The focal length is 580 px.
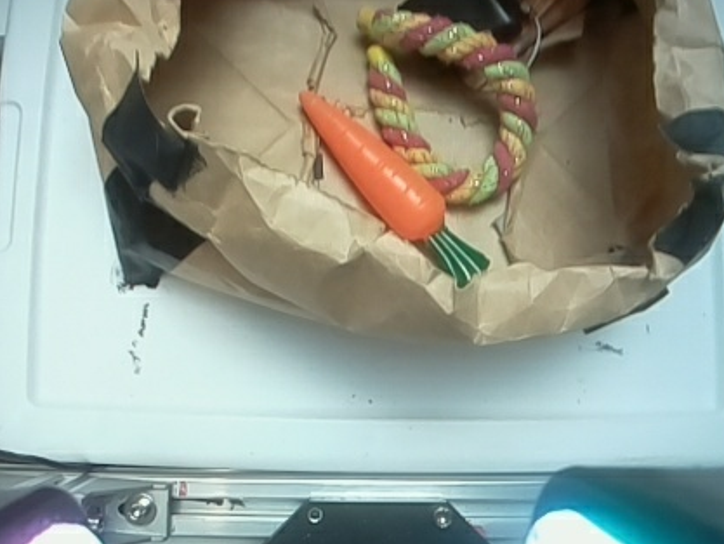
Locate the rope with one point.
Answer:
[464,101]

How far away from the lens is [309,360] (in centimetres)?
27.9

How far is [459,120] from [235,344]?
0.554ft

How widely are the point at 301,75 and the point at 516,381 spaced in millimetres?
193

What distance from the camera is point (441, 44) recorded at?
11.09 inches

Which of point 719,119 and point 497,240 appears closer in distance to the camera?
point 719,119

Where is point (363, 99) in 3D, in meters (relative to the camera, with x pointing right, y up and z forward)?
(0.001, 0.091, 0.310)

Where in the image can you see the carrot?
(379, 172)

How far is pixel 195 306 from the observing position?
27.8 cm

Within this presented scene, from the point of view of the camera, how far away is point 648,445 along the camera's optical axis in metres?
0.289

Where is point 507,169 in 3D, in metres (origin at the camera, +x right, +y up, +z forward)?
(0.073, 0.051, 0.299)

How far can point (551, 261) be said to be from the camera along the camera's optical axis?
30.9cm

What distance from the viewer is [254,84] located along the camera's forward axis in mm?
305

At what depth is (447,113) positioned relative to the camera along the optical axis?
1.051 ft

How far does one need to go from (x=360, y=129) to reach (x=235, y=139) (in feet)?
0.214

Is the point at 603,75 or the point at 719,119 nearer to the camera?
the point at 719,119

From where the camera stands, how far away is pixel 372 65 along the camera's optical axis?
12.05 inches

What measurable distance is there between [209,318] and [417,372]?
0.349 feet
